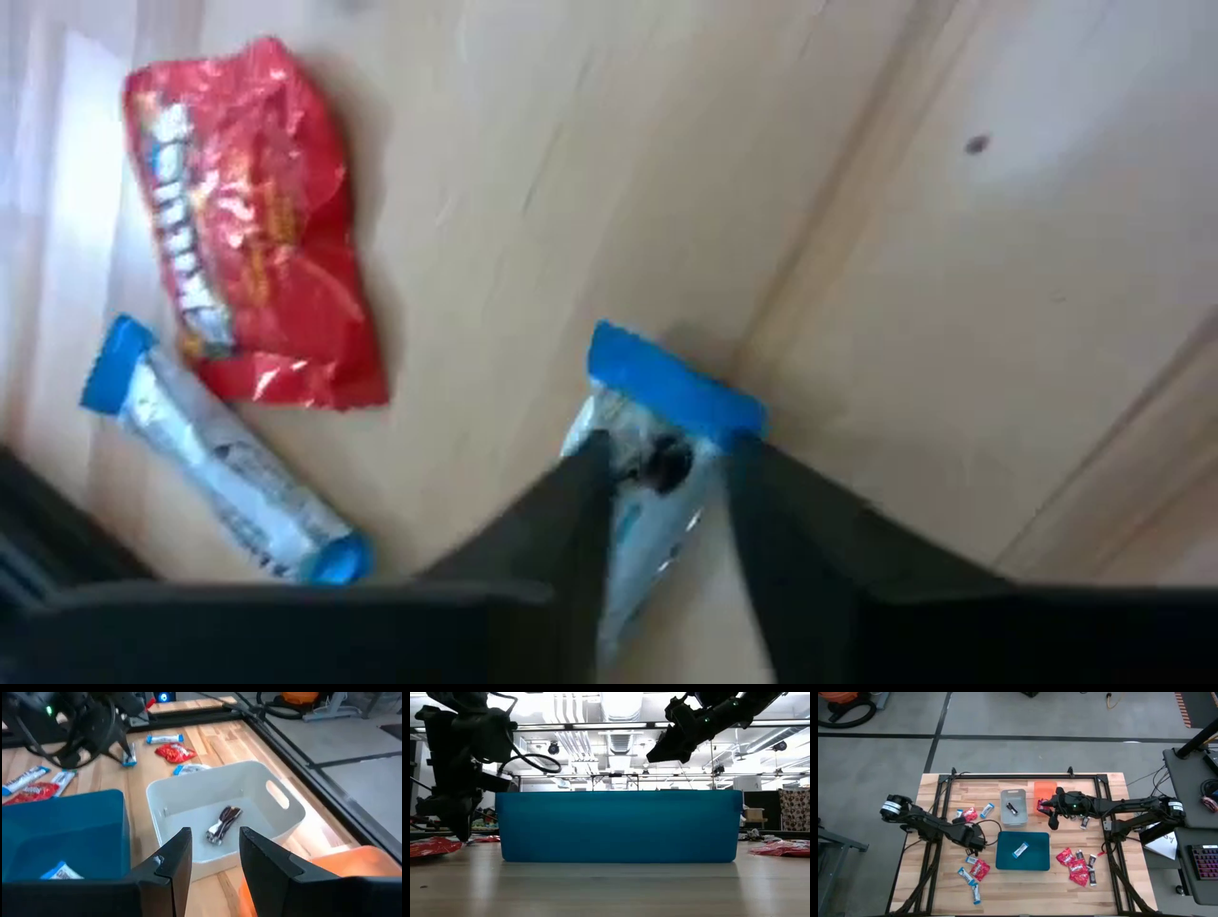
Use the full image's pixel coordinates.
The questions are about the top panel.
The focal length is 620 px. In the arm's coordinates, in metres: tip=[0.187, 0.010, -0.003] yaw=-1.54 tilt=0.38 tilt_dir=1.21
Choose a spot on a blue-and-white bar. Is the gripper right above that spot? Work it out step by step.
Blue-and-white bar: at (655, 473)
Where the gripper would land: (671, 454)
Offset right in the picture: about -0.003 m
Offset up in the picture: about -0.004 m
Picture right, in the arm's axes = (cos(yaw), sin(yaw)) = (cos(-1.54), sin(-1.54)) = (0.031, -1.000)
Picture up, in the arm's axes = (-sin(yaw), cos(yaw)) = (1.000, 0.031)
Move = offset right * picture right + offset up * picture up = -0.003 * (0.031, -1.000) + (-0.004) * (1.000, 0.031) = (-0.004, 0.003) m
Goal = tip + move = (0.187, 0.010) + (-0.004, 0.003) = (0.183, 0.013) m
Distance to move = sqrt((-0.004)^2 + 0.003^2) = 0.005 m
Lined up (within 0.02 m)? 0.005 < 0.02, so yes
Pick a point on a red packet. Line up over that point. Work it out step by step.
Red packet: at (250, 226)
Where the gripper would land: (671, 454)
Offset right in the picture: about -0.095 m
Offset up in the picture: about 0.040 m
Picture right, in the arm's axes = (cos(yaw), sin(yaw)) = (cos(-1.54), sin(-1.54)) = (0.031, -1.000)
Picture up, in the arm's axes = (-sin(yaw), cos(yaw)) = (1.000, 0.031)
Move = offset right * picture right + offset up * picture up = -0.095 * (0.031, -1.000) + 0.040 * (1.000, 0.031) = (0.037, 0.096) m
Goal = tip + move = (0.187, 0.010) + (0.037, 0.096) = (0.224, 0.106) m
Distance to move = sqrt(0.037^2 + 0.096^2) = 0.103 m
Already lined up (within 0.02 m)? 0.103 >= 0.02, so no
